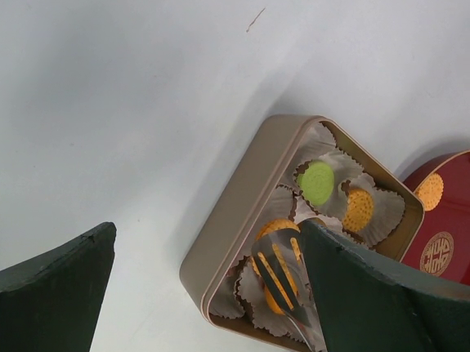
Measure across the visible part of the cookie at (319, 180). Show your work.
Physical size ≈ 4.0 cm
Edge pixels: (304, 197), (331, 168)
Apparent size = √((331 − 304)² + (197 − 168)²) = 40 px
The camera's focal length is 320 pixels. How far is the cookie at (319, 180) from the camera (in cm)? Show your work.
Distance from the camera = focal length × physical size / apparent size = 320 × 4.0 / 40 = 32.0 cm
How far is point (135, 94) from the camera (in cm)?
23.4
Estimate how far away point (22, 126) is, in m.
0.209
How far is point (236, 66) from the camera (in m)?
0.260
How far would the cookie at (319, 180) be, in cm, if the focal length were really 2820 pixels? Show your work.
Distance from the camera = focal length × physical size / apparent size = 2820 × 4.0 / 40 = 282.0 cm
